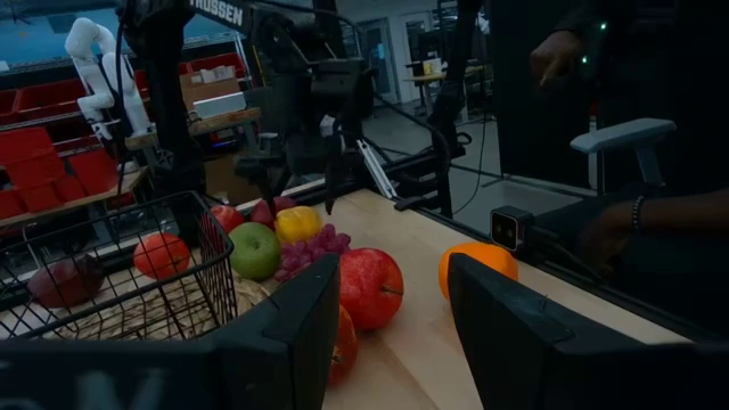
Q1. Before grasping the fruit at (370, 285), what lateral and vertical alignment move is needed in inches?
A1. Left 0.3in, then down 5.3in.

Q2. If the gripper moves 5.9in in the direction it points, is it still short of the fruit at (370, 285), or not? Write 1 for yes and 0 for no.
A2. 1

